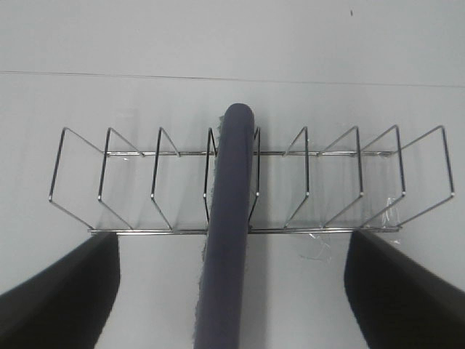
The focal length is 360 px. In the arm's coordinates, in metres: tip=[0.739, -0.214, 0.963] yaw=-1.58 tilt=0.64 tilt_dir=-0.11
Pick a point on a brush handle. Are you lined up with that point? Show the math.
Brush handle: at (219, 307)
Going straight down, the gripper lands at: (215, 259)
Gap right in the picture ≈ 0.002 m
Gap up in the picture ≈ -0.028 m
Picture right, in the arm's axes = (cos(yaw), sin(yaw)) = (cos(-1.58), sin(-1.58)) = (-0.009, -1.000)
Picture up, in the arm's axes = (-sin(yaw), cos(yaw)) = (1.000, -0.009)
Move = gap right * picture right + gap up * picture up = 0.002 * (-0.009, -1.000) + (-0.028) * (1.000, -0.009) = (-0.028, -0.002) m
Target = tip + move = (0.739, -0.214) + (-0.028, -0.002) = (0.711, -0.216) m
Distance to move = sqrt((-0.028)^2 + (-0.002)^2) = 0.028 m
Lined up (within 0.02 m)? 0.028 >= 0.02, so no
